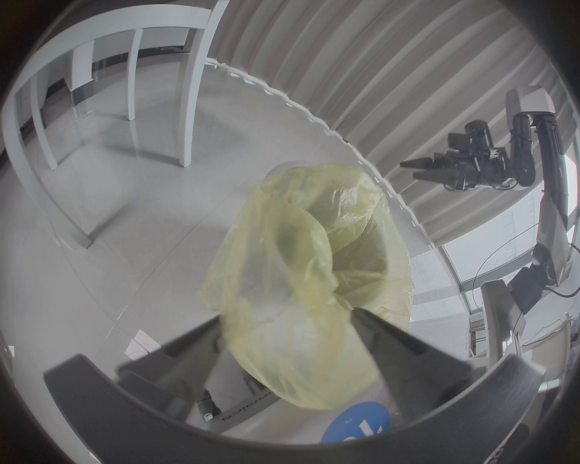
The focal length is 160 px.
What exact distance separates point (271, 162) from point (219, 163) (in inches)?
7.91

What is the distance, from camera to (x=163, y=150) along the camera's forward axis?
36.7cm

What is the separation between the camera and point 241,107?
678mm

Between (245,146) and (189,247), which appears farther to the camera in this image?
(245,146)

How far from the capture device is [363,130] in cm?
103.0

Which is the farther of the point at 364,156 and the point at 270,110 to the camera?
the point at 364,156

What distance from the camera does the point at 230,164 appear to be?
47.2cm

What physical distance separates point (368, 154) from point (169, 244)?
4.476 ft

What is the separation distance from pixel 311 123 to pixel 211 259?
117.4cm

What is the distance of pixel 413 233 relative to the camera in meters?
1.08

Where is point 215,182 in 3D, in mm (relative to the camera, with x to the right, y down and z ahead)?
(-213, -145, 417)

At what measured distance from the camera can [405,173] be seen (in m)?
1.05

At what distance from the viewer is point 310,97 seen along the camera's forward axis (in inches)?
39.03

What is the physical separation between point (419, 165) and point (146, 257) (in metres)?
0.61

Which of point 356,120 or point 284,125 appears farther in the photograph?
point 356,120

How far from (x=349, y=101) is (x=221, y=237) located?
1237mm

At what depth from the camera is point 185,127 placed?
0.28 metres

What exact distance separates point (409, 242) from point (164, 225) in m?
1.33

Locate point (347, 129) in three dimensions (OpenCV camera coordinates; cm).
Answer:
(46.9, -82.6, 106.3)

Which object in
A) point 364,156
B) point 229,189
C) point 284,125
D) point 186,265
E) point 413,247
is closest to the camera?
point 186,265

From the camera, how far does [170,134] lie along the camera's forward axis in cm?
40.0

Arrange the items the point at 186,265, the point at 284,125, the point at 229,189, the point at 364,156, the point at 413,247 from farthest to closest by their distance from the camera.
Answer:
the point at 364,156 > the point at 413,247 > the point at 284,125 > the point at 229,189 > the point at 186,265

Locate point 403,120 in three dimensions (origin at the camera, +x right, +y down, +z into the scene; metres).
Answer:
(0.808, -0.793, 0.799)
